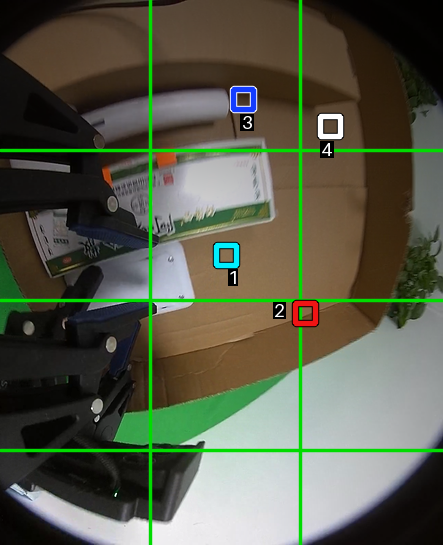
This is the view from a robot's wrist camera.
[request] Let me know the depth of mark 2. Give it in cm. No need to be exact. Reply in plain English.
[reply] From where the picture was taken, mark 2 is about 28 centimeters away.
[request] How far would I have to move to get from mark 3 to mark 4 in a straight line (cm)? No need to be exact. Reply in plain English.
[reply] The straight-line distance between mark 3 and mark 4 is 10 centimeters.
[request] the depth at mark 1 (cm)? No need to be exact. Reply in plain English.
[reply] The camera is separated from mark 1 by 20 centimeters.
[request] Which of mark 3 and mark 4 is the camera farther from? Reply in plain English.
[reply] From the camera's viewpoint, the farther of mark 3 and mark 4 is mark 4.
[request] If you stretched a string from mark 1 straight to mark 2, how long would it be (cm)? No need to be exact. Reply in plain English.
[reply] The 3D distance between mark 1 and mark 2 comes to 16 centimeters.
